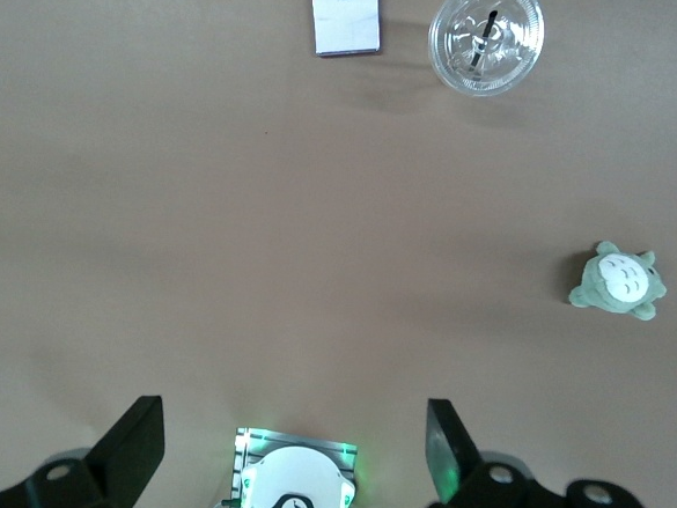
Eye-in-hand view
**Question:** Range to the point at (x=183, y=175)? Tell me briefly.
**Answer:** About 23 inches.

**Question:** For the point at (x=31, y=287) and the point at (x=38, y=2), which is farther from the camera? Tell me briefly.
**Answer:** The farther one is the point at (x=31, y=287).

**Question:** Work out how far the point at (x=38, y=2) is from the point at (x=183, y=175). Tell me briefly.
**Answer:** Just about 10 inches.

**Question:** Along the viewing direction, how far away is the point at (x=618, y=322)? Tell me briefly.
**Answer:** About 25 inches from the camera.

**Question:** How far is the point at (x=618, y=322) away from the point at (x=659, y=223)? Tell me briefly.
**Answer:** Close to 6 inches.

